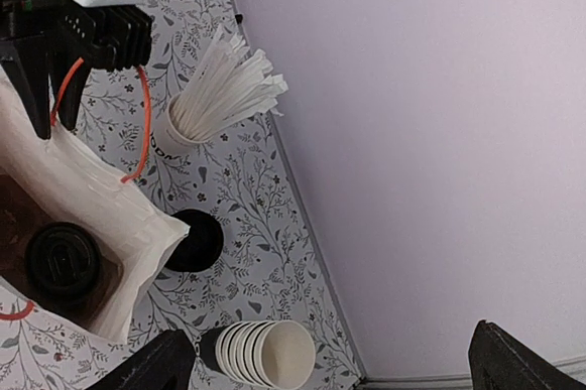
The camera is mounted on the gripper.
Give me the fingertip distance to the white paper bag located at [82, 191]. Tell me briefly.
About 268 millimetres from the white paper bag.
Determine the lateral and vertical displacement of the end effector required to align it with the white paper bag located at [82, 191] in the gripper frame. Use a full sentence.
Move the gripper 214 millimetres to the left and 33 millimetres down.
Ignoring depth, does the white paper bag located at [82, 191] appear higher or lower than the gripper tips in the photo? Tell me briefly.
In the photo, the white paper bag located at [82, 191] appears higher than the gripper tips.
